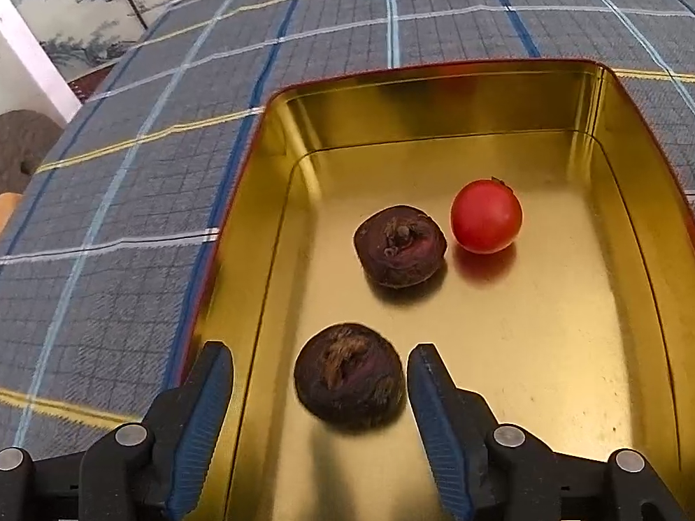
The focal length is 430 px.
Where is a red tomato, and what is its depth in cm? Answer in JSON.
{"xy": [485, 216], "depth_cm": 16.2}
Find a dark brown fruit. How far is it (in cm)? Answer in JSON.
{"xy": [349, 379], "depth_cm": 13.9}
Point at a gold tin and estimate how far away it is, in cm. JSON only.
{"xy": [658, 271], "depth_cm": 13.5}
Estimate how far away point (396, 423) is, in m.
0.150
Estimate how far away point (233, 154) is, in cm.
27.4
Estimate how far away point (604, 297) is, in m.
0.152
